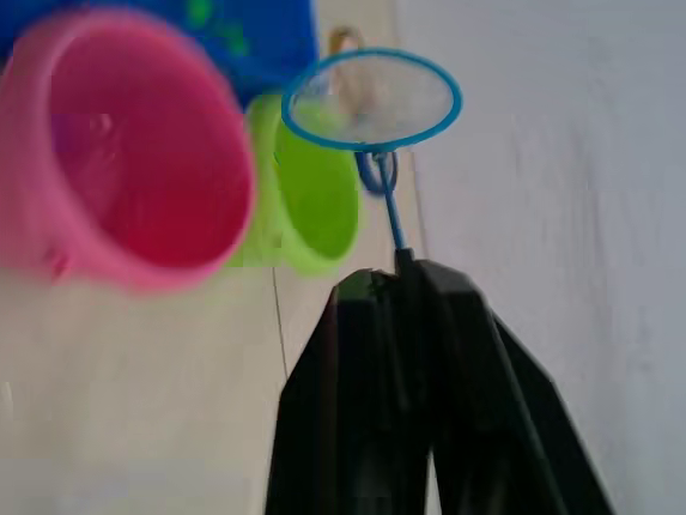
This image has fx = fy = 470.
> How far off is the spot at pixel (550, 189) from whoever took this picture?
66.8 cm
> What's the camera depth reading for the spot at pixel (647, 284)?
62.6 cm
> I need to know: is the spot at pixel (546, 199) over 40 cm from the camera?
Yes
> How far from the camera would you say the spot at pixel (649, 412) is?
64.5 cm
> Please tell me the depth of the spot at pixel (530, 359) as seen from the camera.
6.7 cm
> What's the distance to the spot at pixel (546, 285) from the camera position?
68.4 cm
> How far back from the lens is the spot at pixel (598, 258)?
65.1 cm
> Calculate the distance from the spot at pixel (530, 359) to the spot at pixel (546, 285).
67.6 cm
